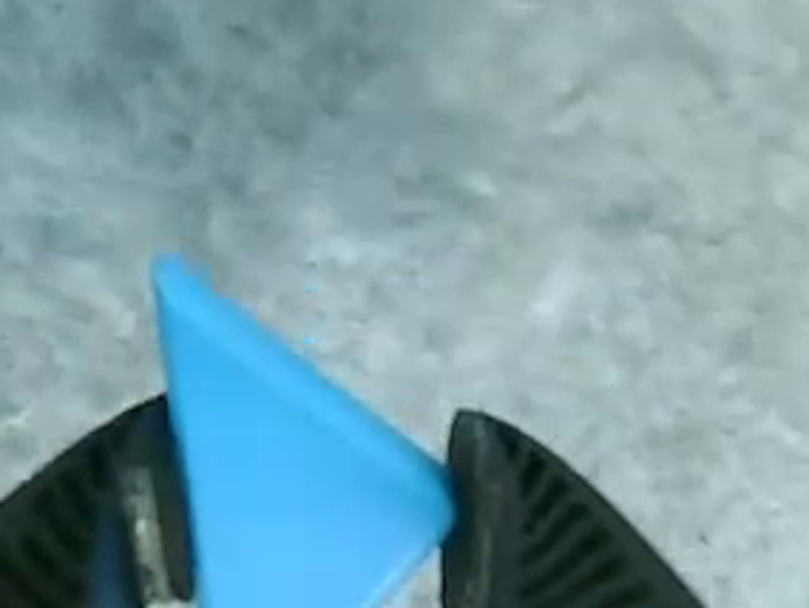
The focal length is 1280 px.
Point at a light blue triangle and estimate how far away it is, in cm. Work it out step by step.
Pixel: (282, 521)
Edge pixels: (189, 515), (448, 480)
Span in the image = sqrt((448 - 189)^2 + (515 - 480)^2) = 261 px
True span ≈ 2.3 cm
Distance from the camera = focal length * true span / span in the image = 1280 * 2.3 / 261 = 11.3 cm
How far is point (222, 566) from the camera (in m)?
0.11
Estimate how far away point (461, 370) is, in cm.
16.2
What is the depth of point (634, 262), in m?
0.16
